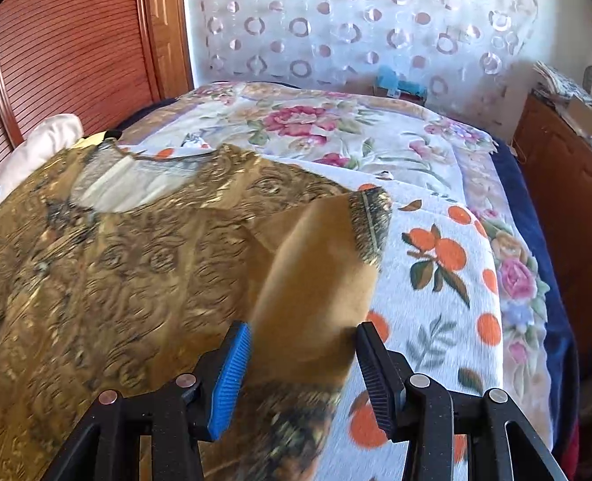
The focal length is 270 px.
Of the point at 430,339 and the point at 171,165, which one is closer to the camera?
the point at 430,339

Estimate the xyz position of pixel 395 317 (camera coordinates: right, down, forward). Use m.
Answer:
(0.051, 0.040, 0.132)

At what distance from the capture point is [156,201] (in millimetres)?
186

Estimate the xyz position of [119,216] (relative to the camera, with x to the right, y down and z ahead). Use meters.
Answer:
(-0.132, -0.020, 0.174)

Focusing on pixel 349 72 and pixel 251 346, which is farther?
pixel 349 72

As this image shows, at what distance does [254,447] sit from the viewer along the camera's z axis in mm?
84

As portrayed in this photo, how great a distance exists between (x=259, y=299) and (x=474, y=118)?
1878mm

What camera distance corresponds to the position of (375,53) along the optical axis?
4.475ft

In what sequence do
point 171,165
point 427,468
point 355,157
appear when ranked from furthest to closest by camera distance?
point 355,157 → point 171,165 → point 427,468

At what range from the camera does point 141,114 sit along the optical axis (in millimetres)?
880

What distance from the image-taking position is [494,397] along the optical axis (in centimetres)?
5.6

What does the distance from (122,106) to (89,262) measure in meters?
1.067

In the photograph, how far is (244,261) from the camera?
0.468 ft

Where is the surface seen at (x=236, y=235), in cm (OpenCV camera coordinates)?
(-3.4, -0.3, 15.4)

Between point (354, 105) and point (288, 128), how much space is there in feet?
1.089

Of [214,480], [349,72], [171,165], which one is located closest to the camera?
[214,480]

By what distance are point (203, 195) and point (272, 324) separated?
11.1cm

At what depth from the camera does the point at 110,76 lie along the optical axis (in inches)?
28.92

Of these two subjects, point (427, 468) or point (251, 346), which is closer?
point (427, 468)

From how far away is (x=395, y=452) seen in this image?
0.282 feet

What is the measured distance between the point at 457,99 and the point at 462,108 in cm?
6.3

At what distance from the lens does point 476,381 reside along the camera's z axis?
10.3 cm
